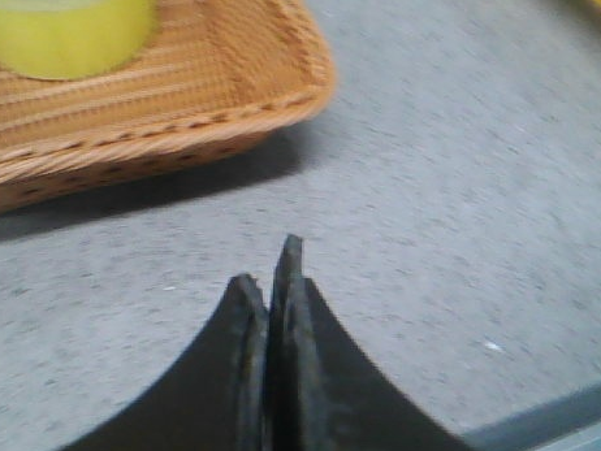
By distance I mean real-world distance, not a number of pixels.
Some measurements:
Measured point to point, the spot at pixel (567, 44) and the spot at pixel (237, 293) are 41.6 cm apart.
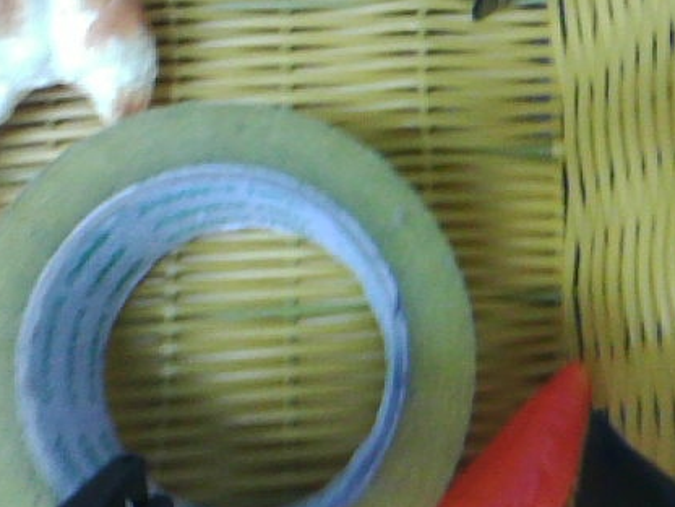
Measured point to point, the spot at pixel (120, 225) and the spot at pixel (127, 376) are 5.6 cm apart.
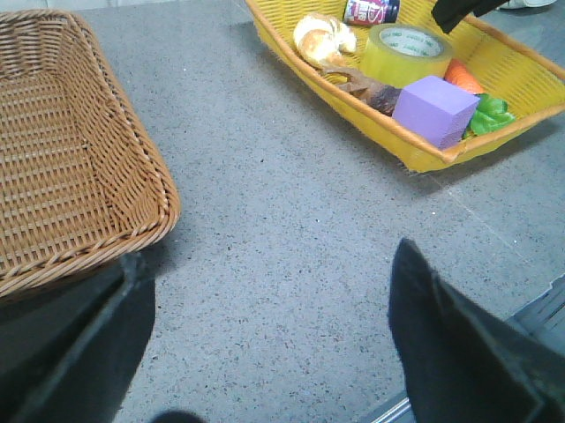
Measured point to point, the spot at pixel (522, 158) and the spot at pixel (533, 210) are 8.7 cm apart.
